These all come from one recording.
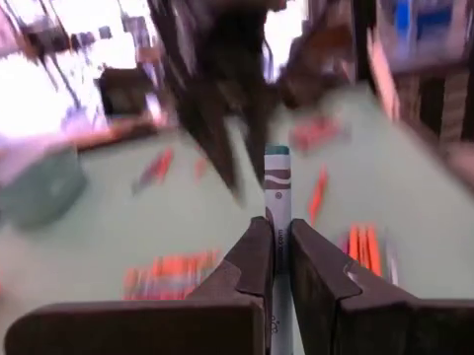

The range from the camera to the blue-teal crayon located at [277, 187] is 11.6 cm.
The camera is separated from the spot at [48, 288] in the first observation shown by 41.7 cm.
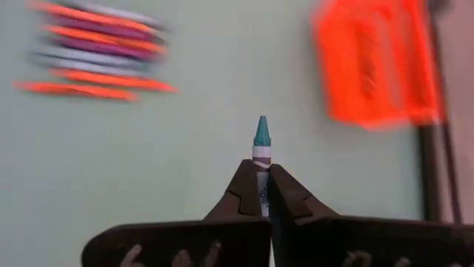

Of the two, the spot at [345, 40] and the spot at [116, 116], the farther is the spot at [345, 40].
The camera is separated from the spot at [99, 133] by 21.5 cm.
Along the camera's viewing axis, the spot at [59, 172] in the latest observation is 20.3 cm out.
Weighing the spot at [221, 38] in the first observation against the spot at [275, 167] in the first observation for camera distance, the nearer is the spot at [275, 167] in the first observation.
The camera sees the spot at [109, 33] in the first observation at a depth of 327.5 cm.
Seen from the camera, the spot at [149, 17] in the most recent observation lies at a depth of 23.9 cm.
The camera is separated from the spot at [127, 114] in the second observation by 22.3 cm.
